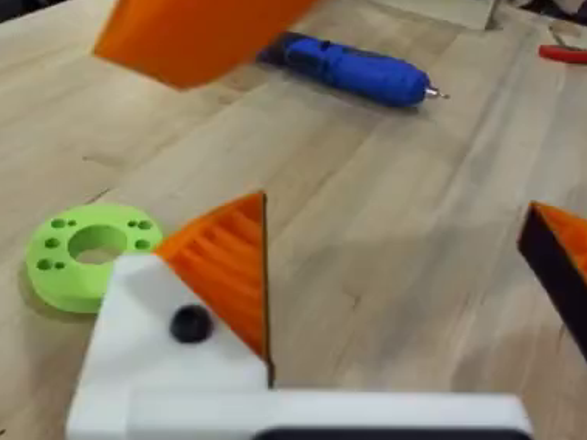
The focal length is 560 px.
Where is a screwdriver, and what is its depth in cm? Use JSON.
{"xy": [353, 68], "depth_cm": 58.8}
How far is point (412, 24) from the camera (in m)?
0.796
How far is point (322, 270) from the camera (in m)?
0.400
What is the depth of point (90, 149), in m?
0.489
